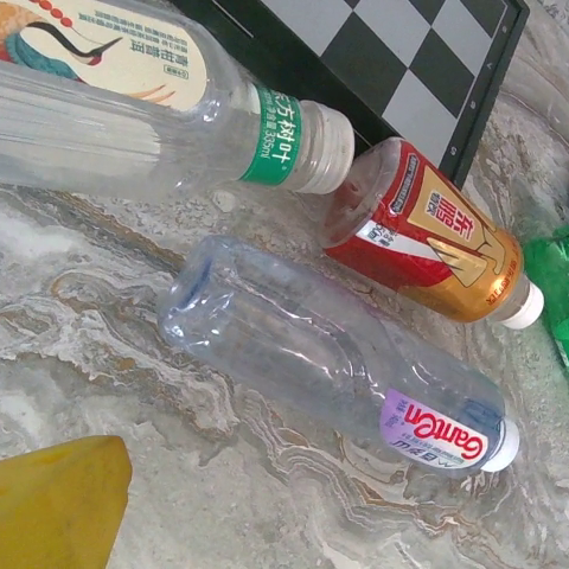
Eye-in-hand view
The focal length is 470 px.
If your eyes travel down the frame, which of the green label at (280, 136) or the purple label at (424, 435) is the final one they meet?
=> the purple label
Dragging a cursor across the photo from the left edge to the right edge, which would it pass first, the white cap at (506, 451) or the green label at (280, 136)?
=> the green label
If something were placed exactly halfway between the green label at (280, 136) and the white cap at (506, 451), would it appear to the left of the green label at (280, 136)?
=> no
Is the purple label at (424, 435) lost if only the right half of the frame is kept?
=> no
